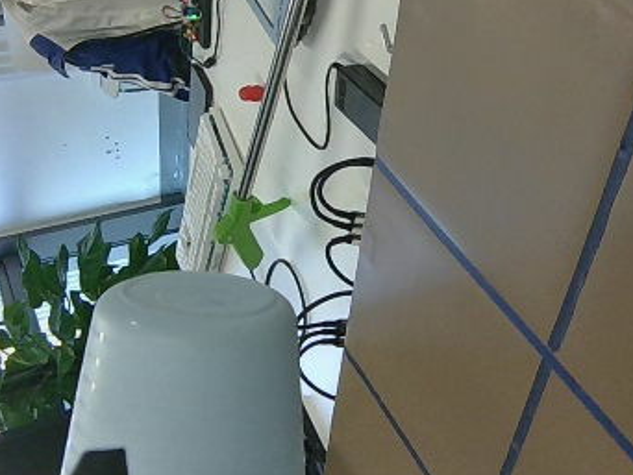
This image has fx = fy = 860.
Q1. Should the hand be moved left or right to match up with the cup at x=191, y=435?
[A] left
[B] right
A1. [A] left

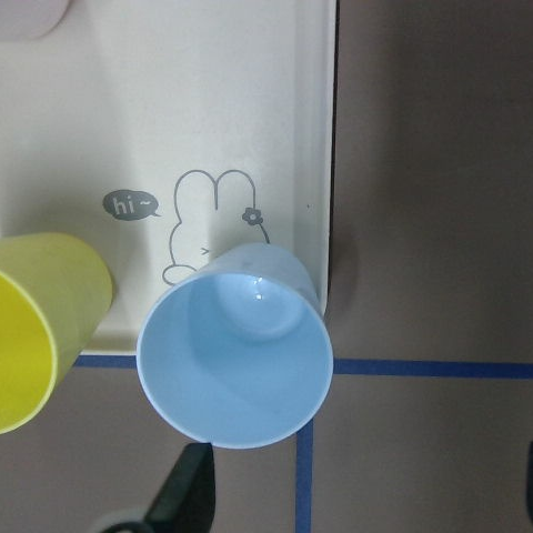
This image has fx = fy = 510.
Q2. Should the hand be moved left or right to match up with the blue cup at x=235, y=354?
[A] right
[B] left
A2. [B] left

